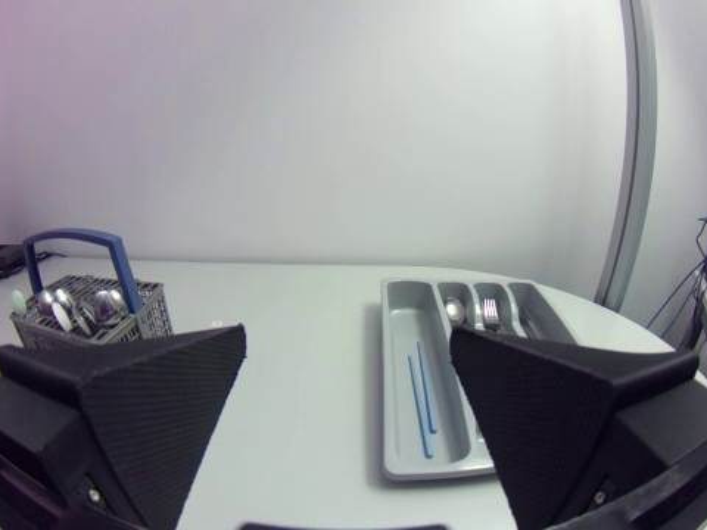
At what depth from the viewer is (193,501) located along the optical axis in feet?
0.76

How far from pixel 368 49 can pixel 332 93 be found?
0.13 metres

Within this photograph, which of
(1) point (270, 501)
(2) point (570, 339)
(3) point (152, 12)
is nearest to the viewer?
(1) point (270, 501)

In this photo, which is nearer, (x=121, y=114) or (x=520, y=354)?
(x=520, y=354)

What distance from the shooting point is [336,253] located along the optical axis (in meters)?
0.78

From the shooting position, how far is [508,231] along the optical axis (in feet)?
2.50

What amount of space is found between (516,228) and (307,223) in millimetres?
508

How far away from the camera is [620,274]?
21.11 inches

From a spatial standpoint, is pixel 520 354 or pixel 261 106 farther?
pixel 261 106

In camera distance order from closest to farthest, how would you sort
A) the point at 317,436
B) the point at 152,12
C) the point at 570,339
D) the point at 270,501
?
the point at 270,501 < the point at 317,436 < the point at 570,339 < the point at 152,12

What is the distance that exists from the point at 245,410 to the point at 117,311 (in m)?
0.19

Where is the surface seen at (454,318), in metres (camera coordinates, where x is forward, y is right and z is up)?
(0.526, 0.164, -0.089)

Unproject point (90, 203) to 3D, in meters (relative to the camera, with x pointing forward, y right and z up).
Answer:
(0.720, -0.744, 0.162)

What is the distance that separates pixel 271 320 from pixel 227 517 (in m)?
0.35

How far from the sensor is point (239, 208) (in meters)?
0.74

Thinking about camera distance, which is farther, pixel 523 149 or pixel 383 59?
pixel 523 149

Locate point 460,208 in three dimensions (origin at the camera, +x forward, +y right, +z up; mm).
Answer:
(739, 247, 129)

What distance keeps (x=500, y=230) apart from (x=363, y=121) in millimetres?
415

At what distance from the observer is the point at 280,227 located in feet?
2.48

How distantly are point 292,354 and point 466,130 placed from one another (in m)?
0.58

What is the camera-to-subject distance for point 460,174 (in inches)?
27.85

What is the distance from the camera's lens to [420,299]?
56.6 cm

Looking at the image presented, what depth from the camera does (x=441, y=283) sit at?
1.823 feet
